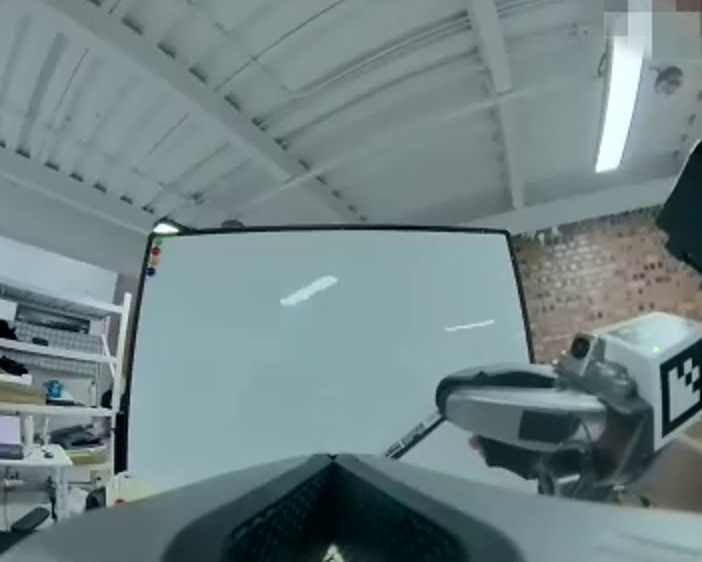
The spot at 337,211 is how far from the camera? approximately 2.59 m
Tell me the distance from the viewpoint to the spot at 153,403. approximately 0.67 m
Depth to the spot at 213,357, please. approximately 0.73 m
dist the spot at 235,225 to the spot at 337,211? approximately 0.88 m
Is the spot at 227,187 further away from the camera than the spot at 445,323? yep
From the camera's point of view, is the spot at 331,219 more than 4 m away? nope
